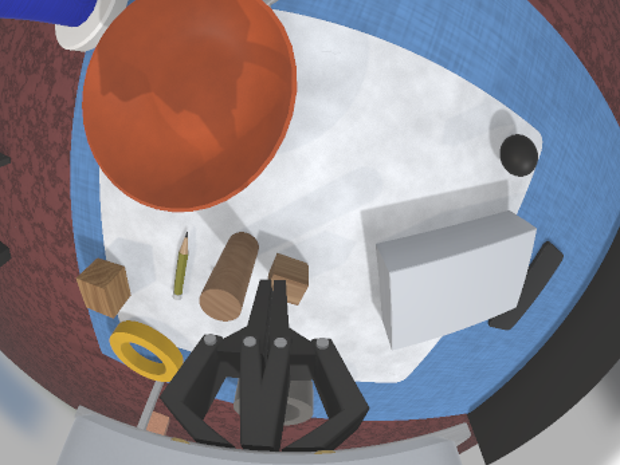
The end effector reaches the cube @ (104, 287) with its fingertips after moving 19.0 cm left, 6.2 cm down and 6.6 cm forward.
The approach-axis offset between the TCP and the pencil is 9.6 cm.
To line the gripper up with the ball, it should move 20.1 cm right and 7.1 cm up.
The box @ (452, 276) lies at roughly 19.5 cm from the camera.
The lateral move that lines the hand up with pixel (503, 98) is 20.7 cm right.
To line up with the bowl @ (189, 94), the gripper must shift left.
To grasp pixel (450, 125), the jaws have to slide right.
